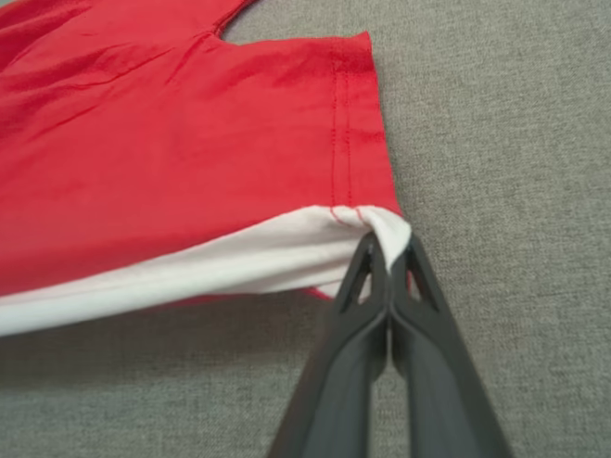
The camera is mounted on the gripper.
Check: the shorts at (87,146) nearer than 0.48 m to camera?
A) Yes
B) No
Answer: A) Yes
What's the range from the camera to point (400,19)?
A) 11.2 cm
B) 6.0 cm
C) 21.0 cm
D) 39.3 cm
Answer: C) 21.0 cm
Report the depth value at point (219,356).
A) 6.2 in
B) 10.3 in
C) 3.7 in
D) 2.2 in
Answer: A) 6.2 in
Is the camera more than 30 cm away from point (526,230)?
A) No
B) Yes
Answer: A) No
